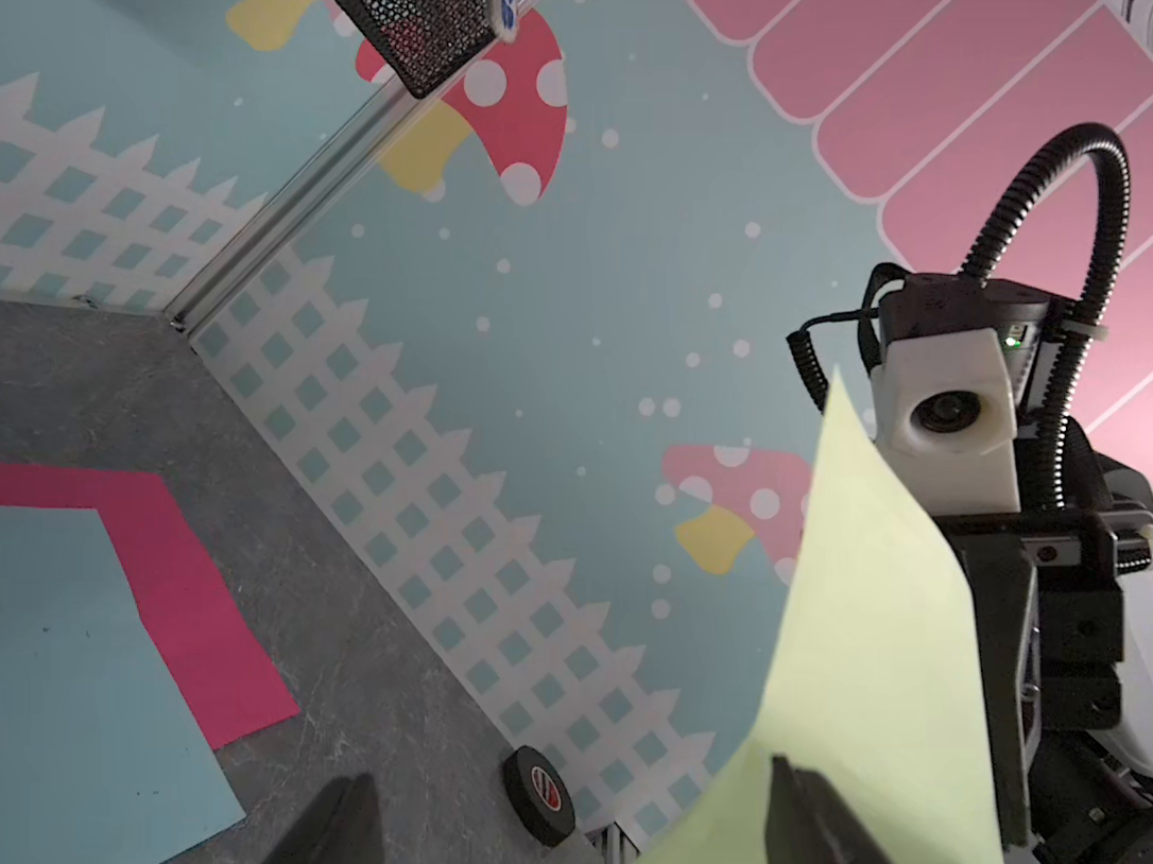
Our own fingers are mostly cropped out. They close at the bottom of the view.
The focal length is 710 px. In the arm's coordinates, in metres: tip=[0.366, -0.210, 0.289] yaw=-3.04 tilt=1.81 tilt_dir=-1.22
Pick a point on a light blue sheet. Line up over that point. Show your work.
Light blue sheet: at (67, 781)
Going straight down, the gripper lands: below the image
Gap right in the image ≈ -0.061 m
Gap up in the image ≈ 0.227 m
Image right, in the arm's axes = (cos(yaw), sin(yaw)) = (cos(-3.04), sin(-3.04)) = (-0.995, -0.101)
Image up, in the arm's axes = (-sin(yaw), cos(yaw)) = (0.101, -0.995)
Move = gap right × image right + gap up × image up = -0.061 × (-0.995, -0.101) + 0.227 × (0.101, -0.995) = (0.084, -0.220) m
New position = tip + move = (0.366, -0.210) + (0.084, -0.220) = (0.450, -0.430) m
Distance to move = √(0.084² + (-0.220)²) = 0.235 m
Already lined up (within 0.02 m)? 0.235 ≥ 0.02, so no
